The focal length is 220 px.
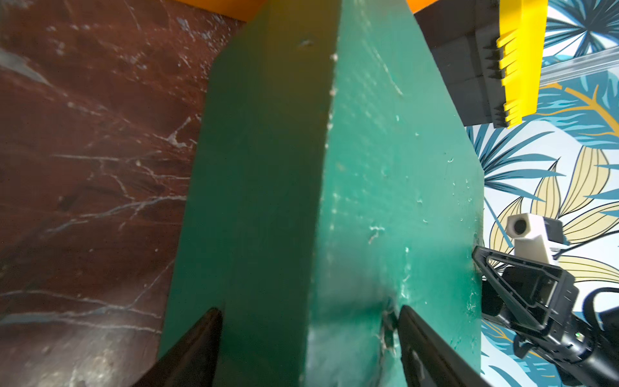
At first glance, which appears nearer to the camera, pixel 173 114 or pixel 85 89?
pixel 85 89

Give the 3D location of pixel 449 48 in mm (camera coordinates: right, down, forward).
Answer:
(245, -236, 378)

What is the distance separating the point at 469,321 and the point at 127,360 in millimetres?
296

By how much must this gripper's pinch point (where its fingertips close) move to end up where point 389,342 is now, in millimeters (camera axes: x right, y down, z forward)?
(32, 6, -8)

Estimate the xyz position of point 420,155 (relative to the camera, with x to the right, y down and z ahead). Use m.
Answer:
(0.059, -0.019, 0.115)

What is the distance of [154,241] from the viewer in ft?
0.423

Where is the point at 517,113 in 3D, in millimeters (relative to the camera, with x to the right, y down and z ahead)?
(478, -172, 498)

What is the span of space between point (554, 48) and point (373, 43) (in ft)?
2.641

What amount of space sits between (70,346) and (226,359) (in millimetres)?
91

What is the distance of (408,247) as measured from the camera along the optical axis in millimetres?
103

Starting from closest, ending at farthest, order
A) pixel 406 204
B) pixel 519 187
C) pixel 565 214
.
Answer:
pixel 406 204 < pixel 565 214 < pixel 519 187

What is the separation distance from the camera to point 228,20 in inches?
6.30

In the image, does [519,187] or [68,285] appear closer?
[68,285]

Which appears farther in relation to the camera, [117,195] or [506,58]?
[506,58]

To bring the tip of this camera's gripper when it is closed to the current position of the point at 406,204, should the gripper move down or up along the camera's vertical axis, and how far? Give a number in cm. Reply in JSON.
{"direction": "up", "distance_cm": 4.5}

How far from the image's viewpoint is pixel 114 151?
117 millimetres

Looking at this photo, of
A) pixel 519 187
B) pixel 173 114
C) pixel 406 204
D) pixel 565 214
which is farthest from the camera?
pixel 519 187

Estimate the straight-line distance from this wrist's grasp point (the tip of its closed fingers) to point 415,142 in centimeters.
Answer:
9.3

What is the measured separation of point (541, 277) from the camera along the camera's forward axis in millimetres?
226

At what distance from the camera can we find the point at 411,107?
104mm

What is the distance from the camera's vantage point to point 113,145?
116 millimetres

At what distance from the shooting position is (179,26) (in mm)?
138

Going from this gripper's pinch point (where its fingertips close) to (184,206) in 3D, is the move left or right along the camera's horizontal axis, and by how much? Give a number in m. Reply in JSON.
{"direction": "left", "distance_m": 0.080}

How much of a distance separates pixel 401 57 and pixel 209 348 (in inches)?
5.25

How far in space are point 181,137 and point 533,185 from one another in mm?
831

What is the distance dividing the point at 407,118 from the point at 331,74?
2.22 inches

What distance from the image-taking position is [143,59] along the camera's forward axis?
125 millimetres
